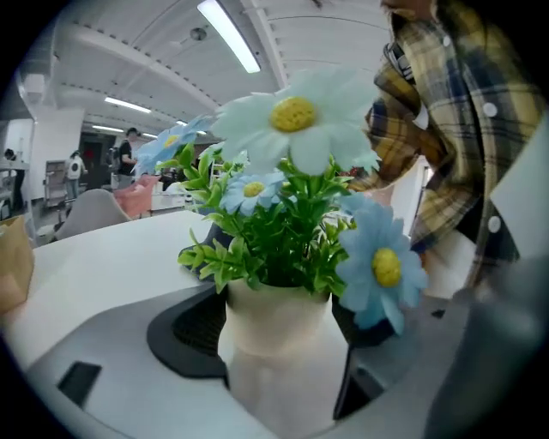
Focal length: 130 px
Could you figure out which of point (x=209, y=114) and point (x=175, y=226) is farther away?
Point (x=209, y=114)
